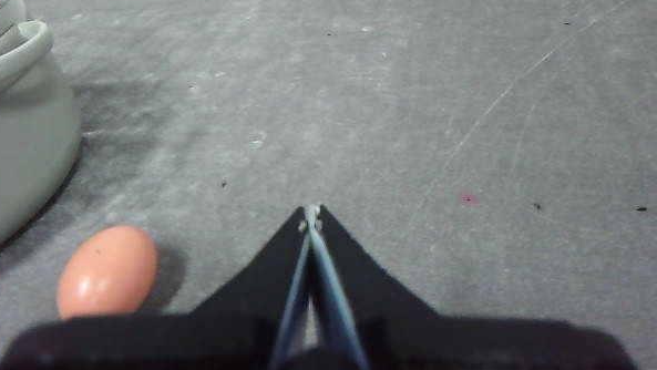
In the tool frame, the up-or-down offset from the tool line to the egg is 84 millimeters down.
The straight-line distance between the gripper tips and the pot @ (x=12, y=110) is 231 millimeters.
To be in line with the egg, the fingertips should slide 98 millimeters left.
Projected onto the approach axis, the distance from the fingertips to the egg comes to 85 millimeters.
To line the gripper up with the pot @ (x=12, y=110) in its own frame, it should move 170 millimeters left and 25 millimeters down.
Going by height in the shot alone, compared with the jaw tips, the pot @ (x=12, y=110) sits higher.
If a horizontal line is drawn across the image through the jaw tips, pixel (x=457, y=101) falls above it.
